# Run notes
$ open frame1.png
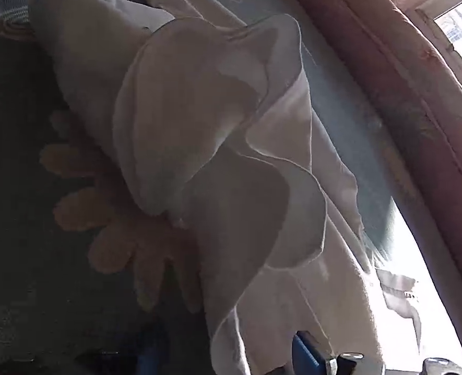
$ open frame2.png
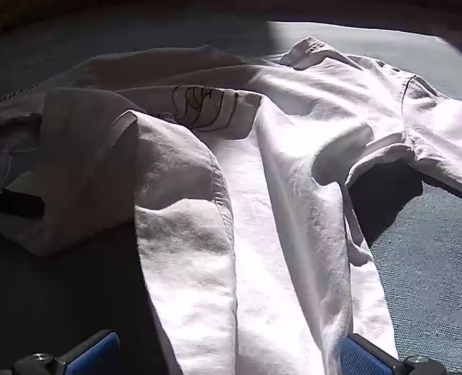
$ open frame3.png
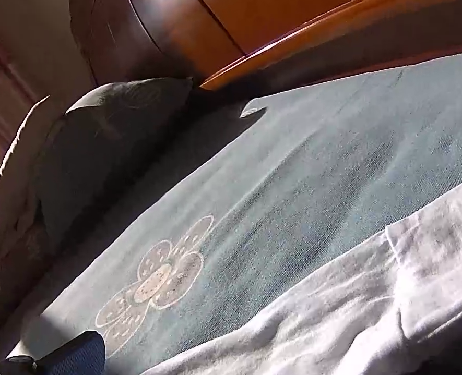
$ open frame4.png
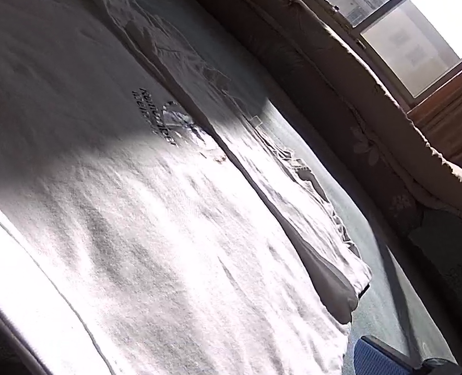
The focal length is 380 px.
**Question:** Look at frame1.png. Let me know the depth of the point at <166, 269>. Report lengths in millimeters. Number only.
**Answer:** 148

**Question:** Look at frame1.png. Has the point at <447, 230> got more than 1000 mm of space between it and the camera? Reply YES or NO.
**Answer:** NO

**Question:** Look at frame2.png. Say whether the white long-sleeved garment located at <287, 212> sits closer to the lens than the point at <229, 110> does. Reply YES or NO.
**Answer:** YES

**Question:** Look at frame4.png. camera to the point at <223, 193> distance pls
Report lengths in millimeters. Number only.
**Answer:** 319

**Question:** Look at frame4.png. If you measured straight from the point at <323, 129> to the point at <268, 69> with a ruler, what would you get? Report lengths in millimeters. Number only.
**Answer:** 232

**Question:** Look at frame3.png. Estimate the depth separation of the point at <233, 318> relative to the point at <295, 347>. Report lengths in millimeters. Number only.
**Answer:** 51

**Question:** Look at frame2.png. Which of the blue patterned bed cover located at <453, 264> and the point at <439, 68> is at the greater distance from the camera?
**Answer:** point at <439, 68>

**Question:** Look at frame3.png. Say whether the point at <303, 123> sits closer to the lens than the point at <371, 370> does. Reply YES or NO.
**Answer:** NO

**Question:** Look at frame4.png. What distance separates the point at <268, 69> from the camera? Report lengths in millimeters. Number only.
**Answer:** 1070

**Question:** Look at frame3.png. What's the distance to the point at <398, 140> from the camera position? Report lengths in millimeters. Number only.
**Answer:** 228

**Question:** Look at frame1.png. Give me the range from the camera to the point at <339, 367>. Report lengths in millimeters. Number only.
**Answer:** 91

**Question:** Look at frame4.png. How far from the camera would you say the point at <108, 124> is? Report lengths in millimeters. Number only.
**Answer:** 261

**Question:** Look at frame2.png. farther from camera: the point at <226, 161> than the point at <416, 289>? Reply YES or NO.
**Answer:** YES

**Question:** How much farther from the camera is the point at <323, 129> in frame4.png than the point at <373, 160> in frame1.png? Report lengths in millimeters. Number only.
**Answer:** 514

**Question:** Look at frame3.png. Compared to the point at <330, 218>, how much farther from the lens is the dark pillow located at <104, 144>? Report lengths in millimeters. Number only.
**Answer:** 537

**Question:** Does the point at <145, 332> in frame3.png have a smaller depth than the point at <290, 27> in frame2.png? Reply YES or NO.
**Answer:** YES

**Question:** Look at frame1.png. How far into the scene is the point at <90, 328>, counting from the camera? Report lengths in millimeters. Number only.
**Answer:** 119

